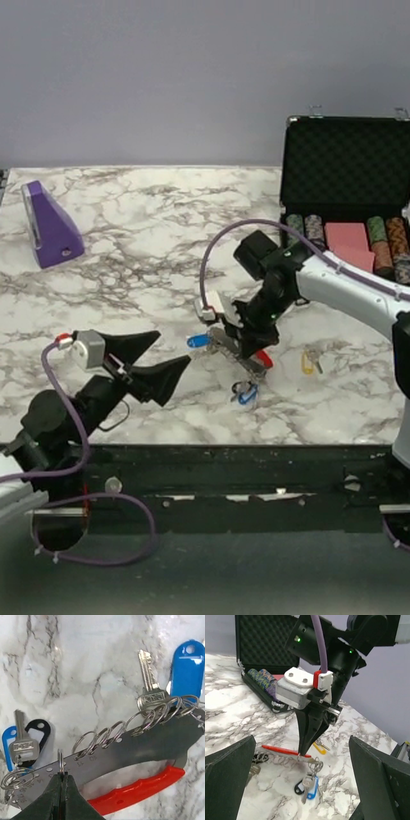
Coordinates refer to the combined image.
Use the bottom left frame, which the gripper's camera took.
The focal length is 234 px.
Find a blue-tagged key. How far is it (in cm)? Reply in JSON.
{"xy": [189, 662], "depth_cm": 17.0}
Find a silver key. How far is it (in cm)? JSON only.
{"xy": [149, 682], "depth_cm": 18.7}
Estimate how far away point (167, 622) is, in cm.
17.4
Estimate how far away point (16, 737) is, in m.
0.208
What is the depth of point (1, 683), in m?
0.210
